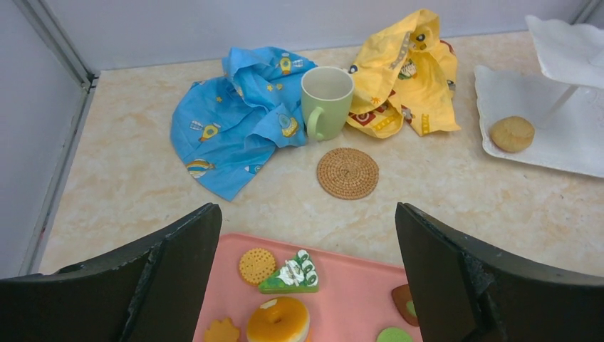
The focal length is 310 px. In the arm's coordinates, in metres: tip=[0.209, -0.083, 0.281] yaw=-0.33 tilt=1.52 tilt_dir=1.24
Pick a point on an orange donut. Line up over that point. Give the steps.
Orange donut: pixel (280, 320)
Going straight down, the gripper lands at: (303, 315)
Error right in the picture ≈ -0.025 m
Error up in the picture ≈ -0.003 m
Picture right, in the arm's axes = (cos(yaw), sin(yaw)) = (cos(-0.33), sin(-0.33)) = (0.946, -0.324)
Picture up, in the arm's axes = (-sin(yaw), cos(yaw)) = (0.324, 0.946)
Move = error right · picture right + error up · picture up = -0.025 · (0.946, -0.324) + (-0.003) · (0.324, 0.946) = (-0.025, 0.005) m
Goal = tip + move = (0.209, -0.083) + (-0.025, 0.005) = (0.184, -0.078) m
Length of the move = √((-0.025)² + 0.005²) = 0.025 m
Lined up to begin with (within 0.02 m)? 0.025 ≥ 0.02, so no
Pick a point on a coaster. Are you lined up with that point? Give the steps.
Coaster: pixel (347, 167)
Going straight down, the gripper lands at: (303, 315)
Error right in the picture ≈ 0.067 m
Error up in the picture ≈ 0.229 m
Picture right, in the arm's axes = (cos(yaw), sin(yaw)) = (cos(-0.33), sin(-0.33)) = (0.946, -0.324)
Picture up, in the arm's axes = (-sin(yaw), cos(yaw)) = (0.324, 0.946)
Move = error right · picture right + error up · picture up = 0.067 · (0.946, -0.324) + 0.229 · (0.324, 0.946) = (0.138, 0.195) m
Goal = tip + move = (0.209, -0.083) + (0.138, 0.195) = (0.347, 0.112) m
Length of the move = √(0.138² + 0.195²) = 0.239 m
Lined up (within 0.02 m)? 0.239 ≥ 0.02, so no
